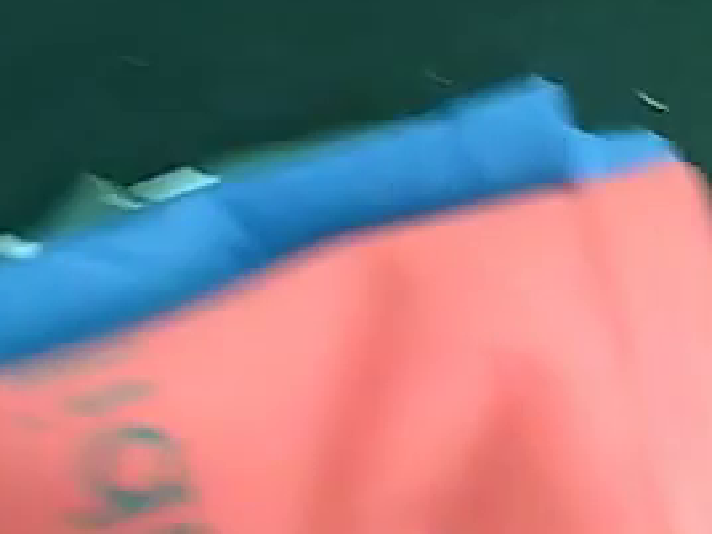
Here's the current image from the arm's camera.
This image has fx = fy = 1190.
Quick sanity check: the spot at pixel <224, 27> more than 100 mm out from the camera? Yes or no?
Yes
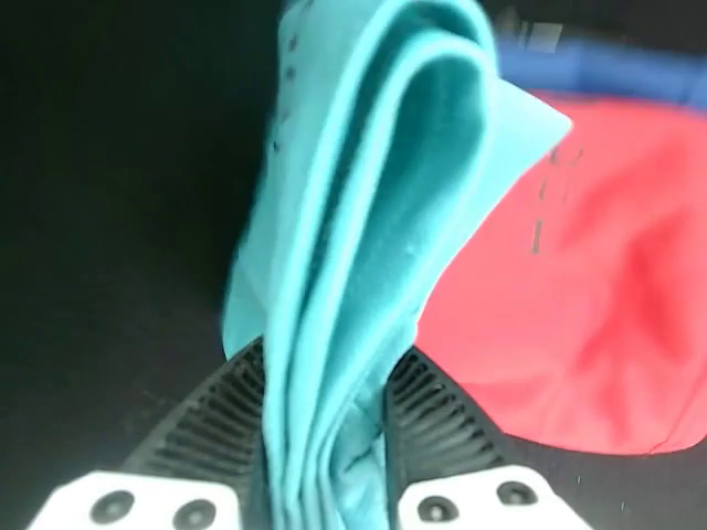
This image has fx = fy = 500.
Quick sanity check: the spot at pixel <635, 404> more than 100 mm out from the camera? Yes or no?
Yes
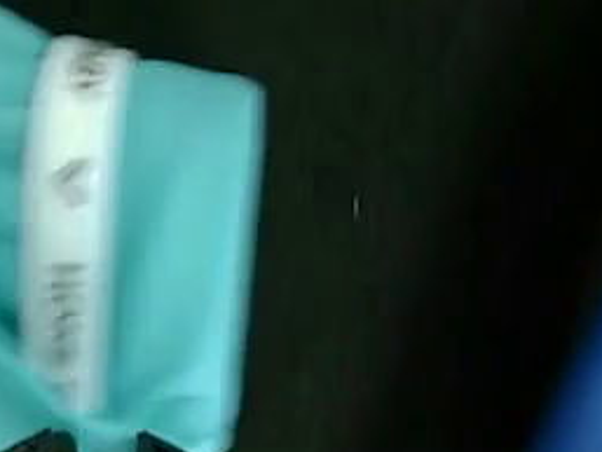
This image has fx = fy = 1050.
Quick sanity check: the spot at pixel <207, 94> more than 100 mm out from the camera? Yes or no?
Yes
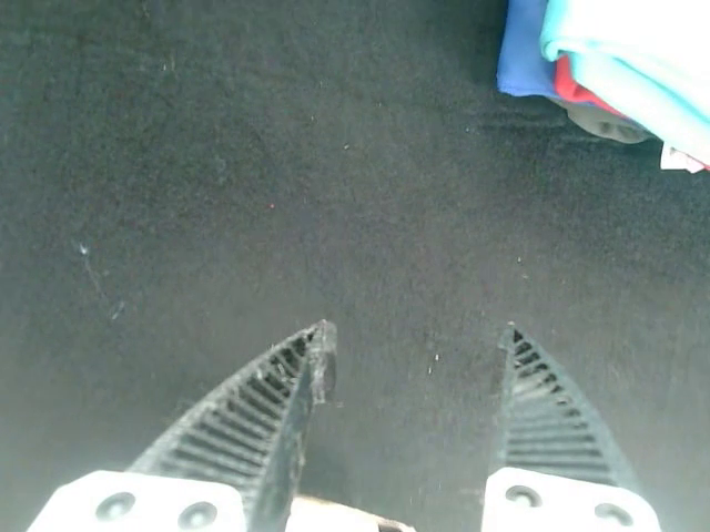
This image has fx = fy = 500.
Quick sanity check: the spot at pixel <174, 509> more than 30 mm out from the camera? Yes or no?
Yes
